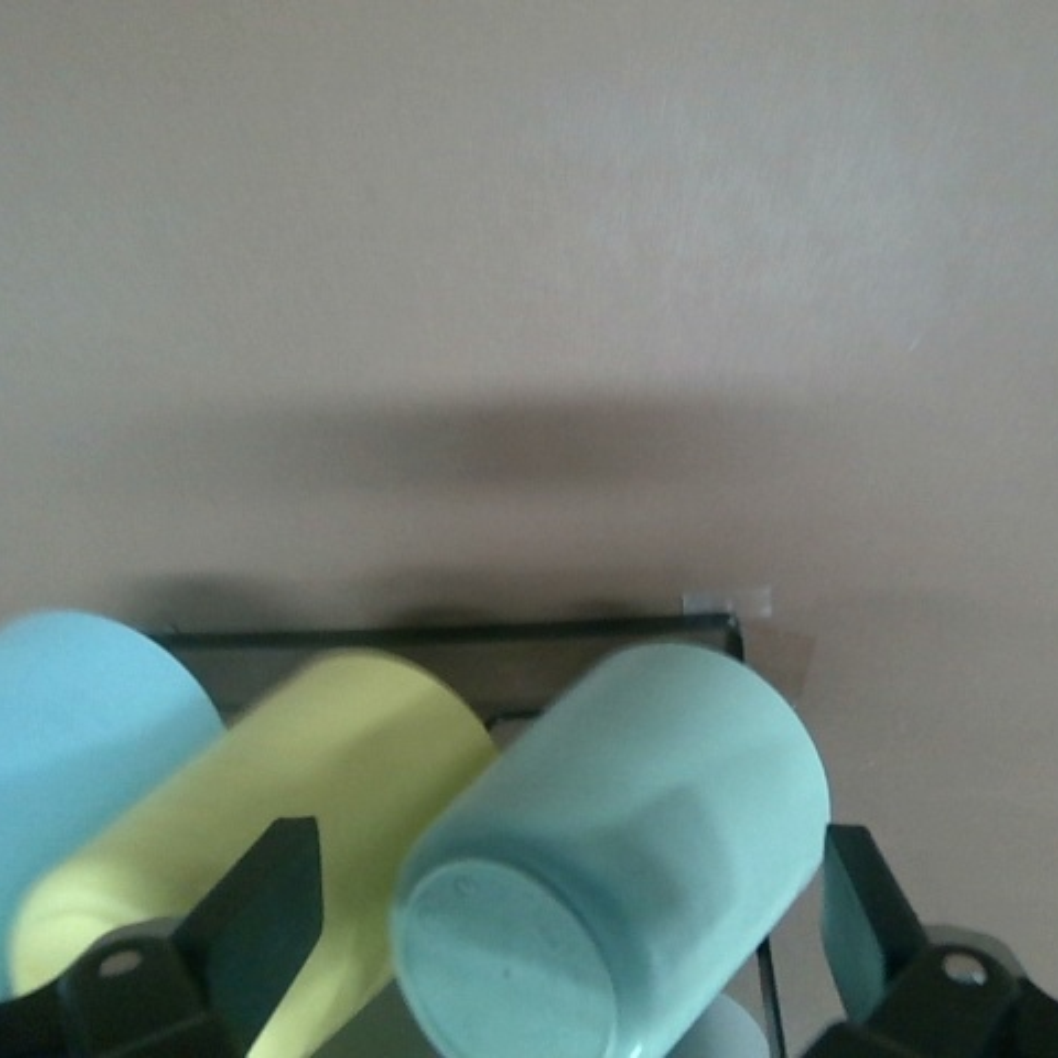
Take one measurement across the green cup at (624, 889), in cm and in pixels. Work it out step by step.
Actual size ≈ 6.3 cm
Opposite edges: (495, 760), (722, 988)
Size in pixels = √((722 − 495)² + (988 − 760)²) = 322 px
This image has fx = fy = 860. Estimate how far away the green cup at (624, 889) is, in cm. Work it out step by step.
Distance = focal length × actual size ÷ size in pixels = 860 × 6.3 ÷ 322 = 16.8 cm
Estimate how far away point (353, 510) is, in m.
0.294
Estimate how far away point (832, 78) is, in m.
0.257
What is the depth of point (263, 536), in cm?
29.7
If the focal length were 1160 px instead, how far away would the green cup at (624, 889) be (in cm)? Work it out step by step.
Distance = focal length × actual size ÷ size in pixels = 1160 × 6.3 ÷ 322 = 22.7 cm
